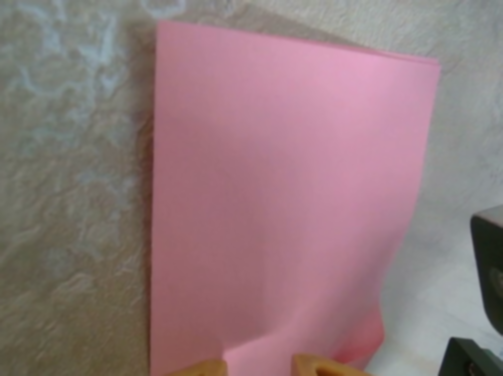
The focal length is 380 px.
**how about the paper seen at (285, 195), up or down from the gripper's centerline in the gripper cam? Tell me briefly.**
Should be up.

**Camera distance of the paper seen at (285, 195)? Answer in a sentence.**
The depth is 3.3 inches.

